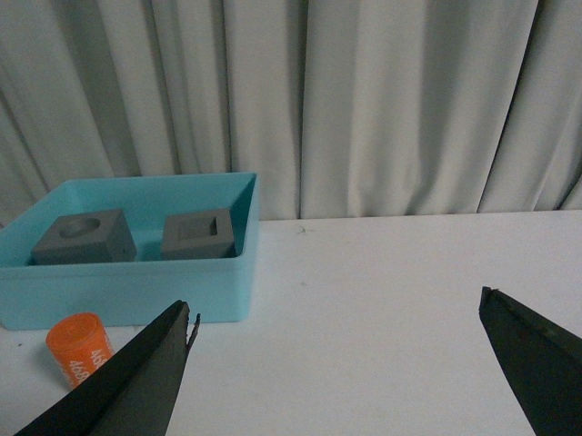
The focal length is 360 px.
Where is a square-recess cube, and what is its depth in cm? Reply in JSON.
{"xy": [198, 235], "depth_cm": 49.2}
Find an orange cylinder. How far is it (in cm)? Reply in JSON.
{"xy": [79, 345], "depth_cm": 32.2}
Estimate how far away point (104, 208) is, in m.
0.611
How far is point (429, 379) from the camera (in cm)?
37.7
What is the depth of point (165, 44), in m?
0.486
